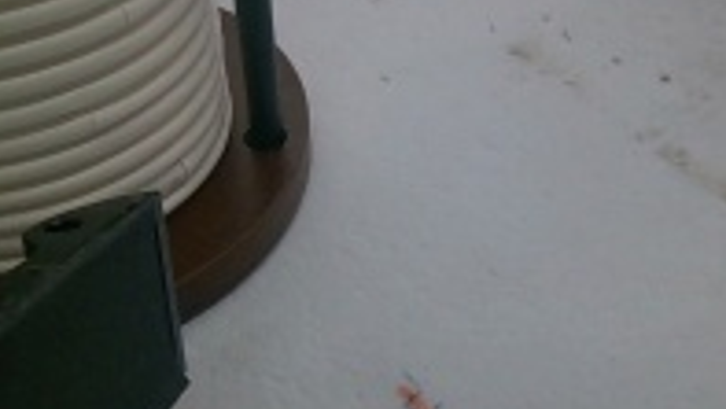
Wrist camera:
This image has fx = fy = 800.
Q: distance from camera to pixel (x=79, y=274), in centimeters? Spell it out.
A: eight centimetres
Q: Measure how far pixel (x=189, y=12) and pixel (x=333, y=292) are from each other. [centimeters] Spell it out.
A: six centimetres
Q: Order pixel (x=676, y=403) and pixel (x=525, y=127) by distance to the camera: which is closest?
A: pixel (x=676, y=403)
